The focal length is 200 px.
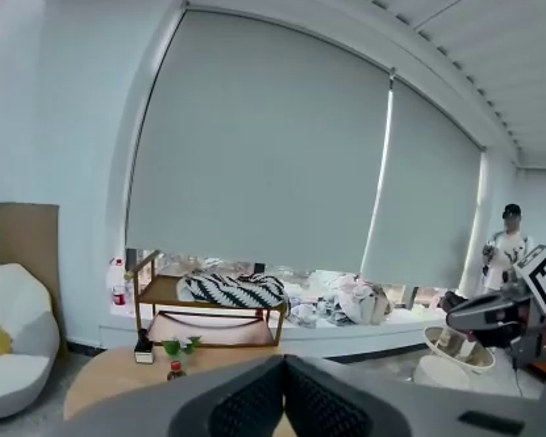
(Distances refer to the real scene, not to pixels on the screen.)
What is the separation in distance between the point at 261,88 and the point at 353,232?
121.0 centimetres

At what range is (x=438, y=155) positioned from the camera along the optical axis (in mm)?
1653

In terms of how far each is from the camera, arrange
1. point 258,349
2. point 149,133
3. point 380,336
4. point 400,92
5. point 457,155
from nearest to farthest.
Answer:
1. point 258,349
2. point 149,133
3. point 380,336
4. point 400,92
5. point 457,155

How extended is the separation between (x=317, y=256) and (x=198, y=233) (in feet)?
2.767

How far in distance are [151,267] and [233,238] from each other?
0.524 meters

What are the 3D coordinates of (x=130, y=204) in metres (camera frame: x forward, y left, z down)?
(1.138, 0.891, -0.119)

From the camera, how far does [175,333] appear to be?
835 millimetres

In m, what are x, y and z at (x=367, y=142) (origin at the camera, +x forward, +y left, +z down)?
(1.461, -0.720, -0.612)

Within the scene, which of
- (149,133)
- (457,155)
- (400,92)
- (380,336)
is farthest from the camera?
(457,155)

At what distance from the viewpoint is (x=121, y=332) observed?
0.939m

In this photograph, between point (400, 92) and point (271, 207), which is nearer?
point (271, 207)

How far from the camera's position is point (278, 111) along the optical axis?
1307 mm

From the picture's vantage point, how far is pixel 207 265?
141.6 centimetres

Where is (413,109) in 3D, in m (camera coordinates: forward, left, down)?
(1.560, -1.263, -1.069)

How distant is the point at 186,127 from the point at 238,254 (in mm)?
883

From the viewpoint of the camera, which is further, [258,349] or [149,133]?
[149,133]

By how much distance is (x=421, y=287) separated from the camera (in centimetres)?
169.3

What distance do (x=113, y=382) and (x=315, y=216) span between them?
1401 mm

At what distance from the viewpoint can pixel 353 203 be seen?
4.777 ft

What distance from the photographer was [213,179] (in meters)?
1.243

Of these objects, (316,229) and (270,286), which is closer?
(270,286)

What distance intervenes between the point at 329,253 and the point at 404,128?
130.6cm

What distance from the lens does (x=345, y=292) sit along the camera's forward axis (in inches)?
54.61
